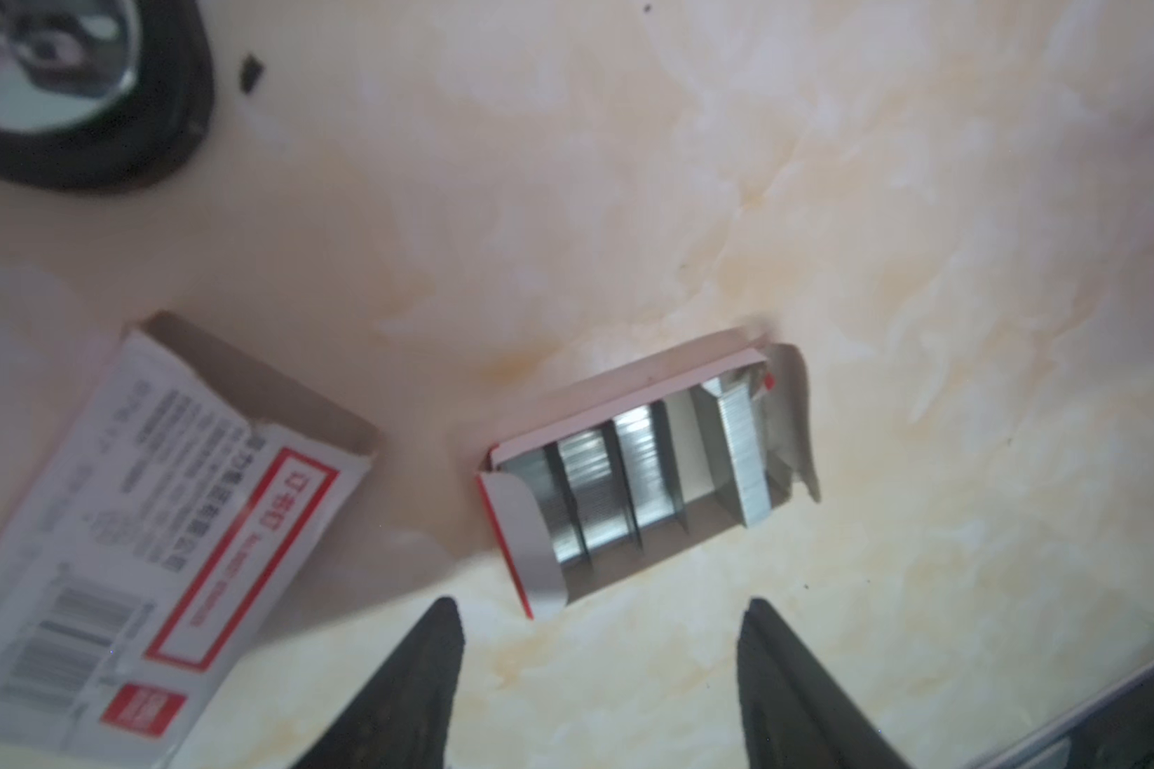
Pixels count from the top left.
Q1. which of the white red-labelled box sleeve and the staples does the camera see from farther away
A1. the staples

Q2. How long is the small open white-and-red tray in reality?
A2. 86 mm

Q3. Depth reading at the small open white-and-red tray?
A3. 108 mm

